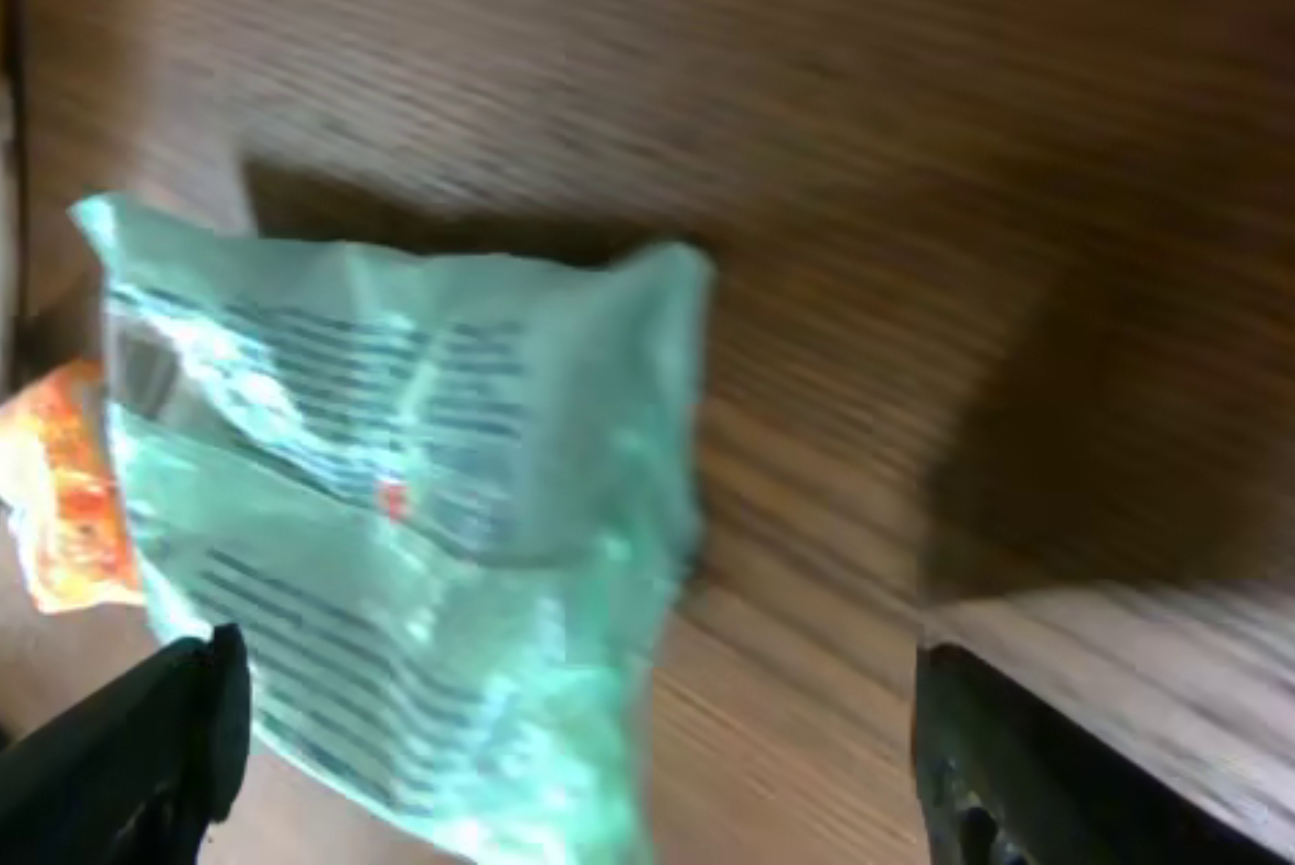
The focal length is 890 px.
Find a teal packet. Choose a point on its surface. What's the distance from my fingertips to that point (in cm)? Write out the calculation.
Where the fingertips would meet: pixel (555, 694), depth ≈ 9.5 cm
Teal packet: pixel (404, 421), depth ≈ 11.7 cm
Forward = object depth - fingertip depth = 11.7 - 9.5 = 2.2 cm
Right of the fingertips ≈ -2.0 cm
Down from the fingertips ≈ -2.8 cm
Distance = √(forward² + right² + down²) = √(2.2² + (-2.0)² + (-2.8)²) = 4.1 cm
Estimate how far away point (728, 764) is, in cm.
13.7
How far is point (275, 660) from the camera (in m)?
0.14
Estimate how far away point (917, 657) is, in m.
0.10
